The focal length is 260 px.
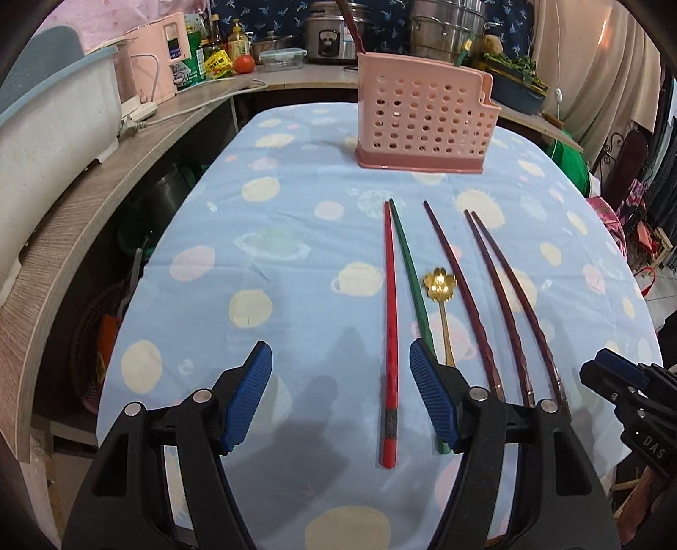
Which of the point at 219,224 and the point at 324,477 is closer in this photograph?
the point at 324,477

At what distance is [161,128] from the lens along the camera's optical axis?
290 millimetres

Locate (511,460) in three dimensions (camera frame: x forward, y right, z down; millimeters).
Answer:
(117, 121, 131)

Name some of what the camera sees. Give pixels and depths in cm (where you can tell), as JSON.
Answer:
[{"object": "pink kettle", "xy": [155, 59]}, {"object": "rice cooker", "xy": [328, 31]}, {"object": "pink perforated utensil holder", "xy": [420, 120], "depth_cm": 25.4}, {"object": "gold flower-bowled spoon", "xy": [440, 288], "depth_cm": 19.7}, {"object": "red chopstick", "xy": [389, 321], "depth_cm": 18.5}, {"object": "green chopstick", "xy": [408, 262], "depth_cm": 21.7}]

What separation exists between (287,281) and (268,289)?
0.055 ft

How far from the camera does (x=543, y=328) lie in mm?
178

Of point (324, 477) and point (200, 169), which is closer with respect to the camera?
point (324, 477)

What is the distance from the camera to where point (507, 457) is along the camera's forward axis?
118mm

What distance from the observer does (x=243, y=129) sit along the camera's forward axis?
0.41 metres

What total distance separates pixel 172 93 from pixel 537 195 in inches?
32.11

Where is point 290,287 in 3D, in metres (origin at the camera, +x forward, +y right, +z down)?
(0.204, -0.039, 0.010)

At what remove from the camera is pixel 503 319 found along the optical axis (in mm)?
185

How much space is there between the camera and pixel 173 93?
17.46 inches

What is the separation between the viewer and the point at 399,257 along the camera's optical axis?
223 mm

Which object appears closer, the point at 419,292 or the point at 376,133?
the point at 419,292

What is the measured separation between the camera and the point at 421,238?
237 millimetres

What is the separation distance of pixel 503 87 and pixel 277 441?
0.97m

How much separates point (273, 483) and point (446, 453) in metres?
0.11
